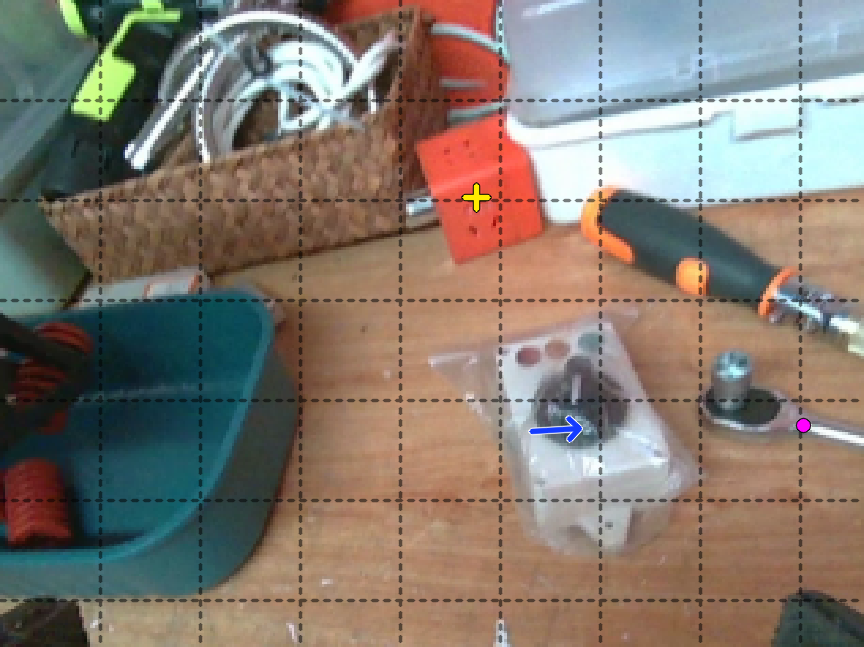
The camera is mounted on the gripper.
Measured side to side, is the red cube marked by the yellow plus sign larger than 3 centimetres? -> Yes
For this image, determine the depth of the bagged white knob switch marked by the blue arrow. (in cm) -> 29 centimetres
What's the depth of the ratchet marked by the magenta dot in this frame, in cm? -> 31 centimetres
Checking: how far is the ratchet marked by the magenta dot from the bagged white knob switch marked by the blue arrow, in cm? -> 10 centimetres
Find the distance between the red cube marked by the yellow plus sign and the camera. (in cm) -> 42 centimetres
